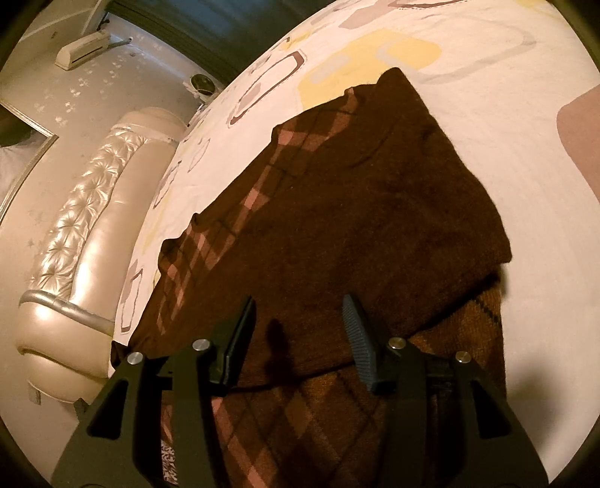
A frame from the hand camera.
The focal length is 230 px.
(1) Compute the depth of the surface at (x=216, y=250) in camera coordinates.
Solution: The camera is 236 millimetres from the surface at (x=216, y=250).
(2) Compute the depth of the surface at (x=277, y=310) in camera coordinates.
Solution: The camera is 141 millimetres from the surface at (x=277, y=310).
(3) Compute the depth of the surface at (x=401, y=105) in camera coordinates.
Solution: The camera is 125 millimetres from the surface at (x=401, y=105).
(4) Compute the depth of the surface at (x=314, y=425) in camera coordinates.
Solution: The camera is 91 millimetres from the surface at (x=314, y=425).
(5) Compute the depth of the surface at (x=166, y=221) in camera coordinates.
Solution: The camera is 564 millimetres from the surface at (x=166, y=221).
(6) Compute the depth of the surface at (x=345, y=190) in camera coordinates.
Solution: The camera is 140 millimetres from the surface at (x=345, y=190).
